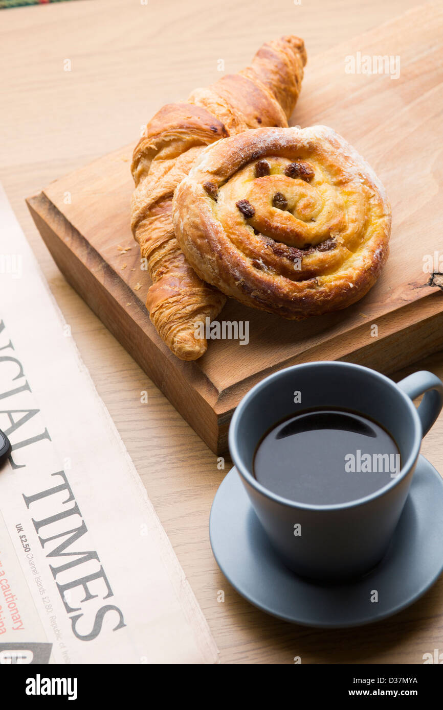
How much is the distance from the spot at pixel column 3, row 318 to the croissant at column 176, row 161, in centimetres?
approximately 12.8 centimeters
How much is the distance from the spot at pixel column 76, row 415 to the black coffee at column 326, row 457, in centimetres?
approximately 15.1 centimeters
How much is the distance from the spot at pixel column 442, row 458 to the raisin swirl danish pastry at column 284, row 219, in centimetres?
approximately 13.5 centimeters
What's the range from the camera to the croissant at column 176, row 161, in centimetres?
approximately 54.3 centimeters
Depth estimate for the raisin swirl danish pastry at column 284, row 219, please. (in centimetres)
approximately 51.0 centimeters
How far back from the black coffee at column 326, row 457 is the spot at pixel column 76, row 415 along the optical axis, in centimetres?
approximately 9.8 centimeters
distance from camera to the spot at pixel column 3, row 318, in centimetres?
approximately 57.7 centimeters
